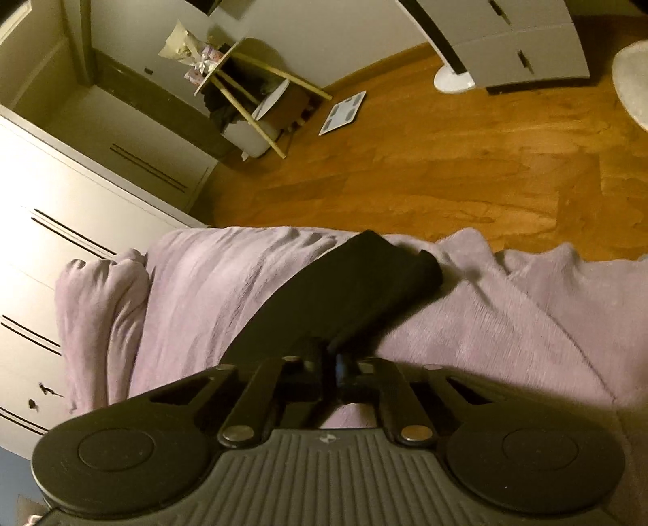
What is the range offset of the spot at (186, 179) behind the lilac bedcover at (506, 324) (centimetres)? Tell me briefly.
Roughly 320.6 cm farther from the camera.
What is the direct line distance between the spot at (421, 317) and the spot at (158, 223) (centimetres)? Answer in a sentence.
That's roughly 216.4 cm.
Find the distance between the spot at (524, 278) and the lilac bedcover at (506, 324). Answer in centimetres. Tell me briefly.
Straight line: 2.9 cm.
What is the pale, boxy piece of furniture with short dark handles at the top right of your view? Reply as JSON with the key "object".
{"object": "chest of drawers"}
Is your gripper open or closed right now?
It looks closed, with its fingertips almost together at the black fabric.
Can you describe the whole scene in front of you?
I'm looking down over a lilac cover with a piece of black fabric on it, right by my gripper's fingertips. Beyond it is a shiny wooden floor with a small table on slanted wooden legs and a flat, pale rectangular item lying nearby. There is white furniture with dark handles on the left and at the top right.
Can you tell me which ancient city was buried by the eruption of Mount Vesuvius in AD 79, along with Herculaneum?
Pompeii
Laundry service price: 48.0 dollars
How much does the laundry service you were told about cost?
The laundry service costs 48.0 dollars.
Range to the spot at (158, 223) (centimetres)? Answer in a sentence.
Its depth is about 188.4 cm.
